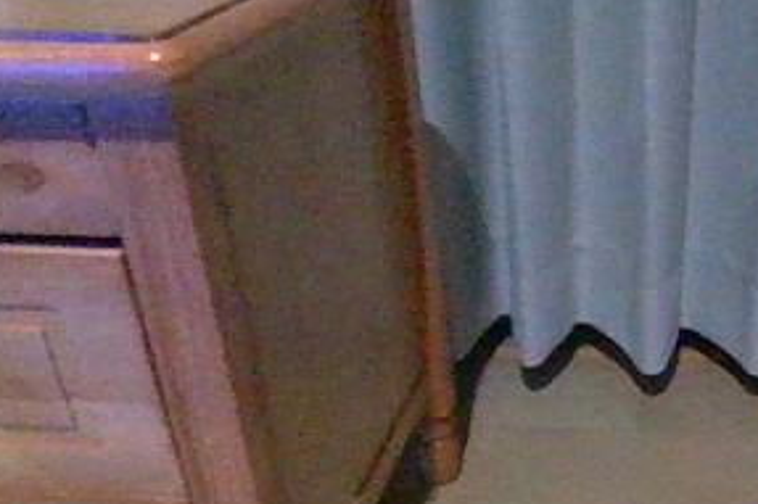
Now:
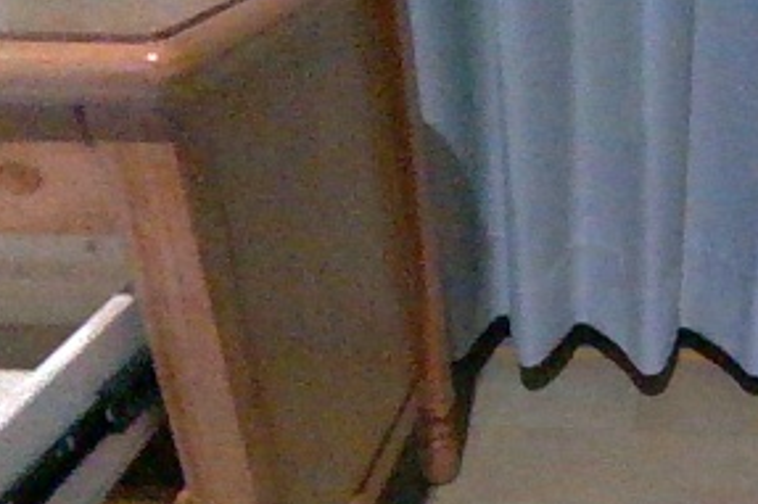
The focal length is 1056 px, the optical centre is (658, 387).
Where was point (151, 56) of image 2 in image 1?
[154, 56]
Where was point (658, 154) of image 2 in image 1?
[660, 154]
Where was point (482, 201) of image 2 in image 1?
[483, 201]
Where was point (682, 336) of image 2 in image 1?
[683, 336]
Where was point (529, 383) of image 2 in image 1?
[530, 383]
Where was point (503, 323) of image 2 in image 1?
[504, 322]
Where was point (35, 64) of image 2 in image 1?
[37, 63]
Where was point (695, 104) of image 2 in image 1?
[697, 103]
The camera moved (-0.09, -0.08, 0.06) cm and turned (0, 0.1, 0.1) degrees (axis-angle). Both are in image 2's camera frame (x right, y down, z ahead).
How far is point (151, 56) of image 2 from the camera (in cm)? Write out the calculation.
In image 1: (154, 56)
Lens distortion: small
With the camera's turn undone = (154, 56) rotated by (0, -0.1, -0.1) degrees = (151, 57)
Disparity in y = 57 - 56 = 1 px, too small to triangulate
Estimated depth ~ 44.0 cm
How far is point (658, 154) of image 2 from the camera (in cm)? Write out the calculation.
In image 1: (660, 154)
Lens distortion: small
With the camera's turn undone = (660, 154) rotated by (0, -0.1, -0.1) degrees = (658, 154)
Disparity in x = 658 - 658 = 0 px, too small to triangulate
Estimated depth ~ 99.3 cm
